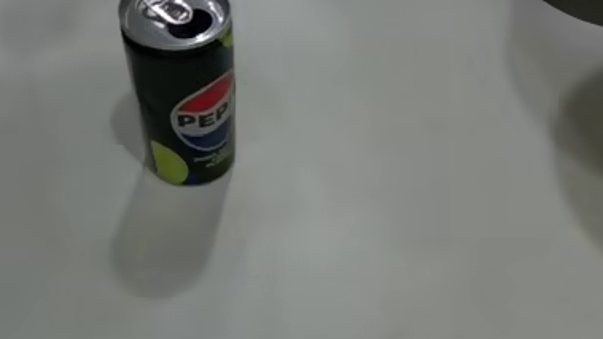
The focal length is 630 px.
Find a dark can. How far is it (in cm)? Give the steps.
Location: (178, 48)
Opposite edges: (132, 82), (232, 77)
Size in the image = sqrt((232 - 132)^2 + (82 - 77)^2) = 100 px
Real size ≈ 4.7 cm
Depth = focal length * real size / size in the image = 630 * 4.7 / 100 = 29.6 cm
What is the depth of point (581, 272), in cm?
35.3
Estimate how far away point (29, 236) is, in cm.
32.6
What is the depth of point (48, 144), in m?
0.361
